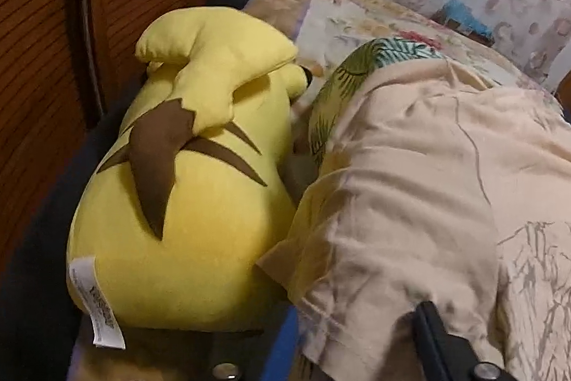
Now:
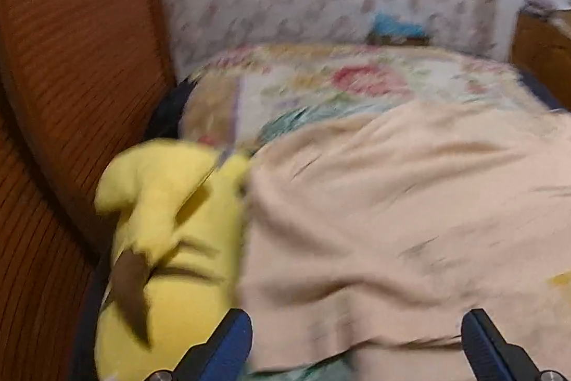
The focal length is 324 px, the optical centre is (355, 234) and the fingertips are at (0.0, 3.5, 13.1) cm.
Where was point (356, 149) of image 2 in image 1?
[483, 105]
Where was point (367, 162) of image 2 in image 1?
[493, 122]
